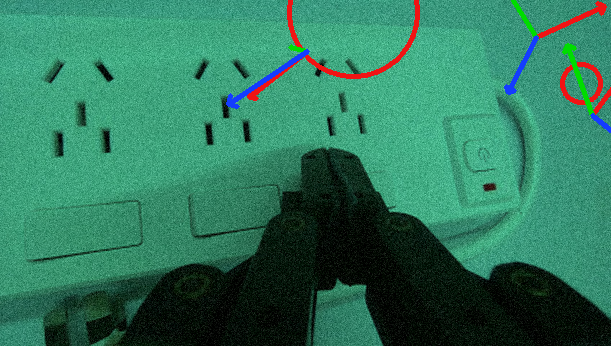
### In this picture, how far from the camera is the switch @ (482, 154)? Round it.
13 centimetres

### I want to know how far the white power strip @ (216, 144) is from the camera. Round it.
11 centimetres

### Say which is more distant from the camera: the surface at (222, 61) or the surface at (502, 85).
the surface at (502, 85)

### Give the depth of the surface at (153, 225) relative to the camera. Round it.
10 centimetres

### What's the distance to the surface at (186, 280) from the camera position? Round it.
6 centimetres

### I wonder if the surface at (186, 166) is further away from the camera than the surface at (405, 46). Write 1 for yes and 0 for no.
0

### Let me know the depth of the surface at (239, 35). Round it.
11 centimetres

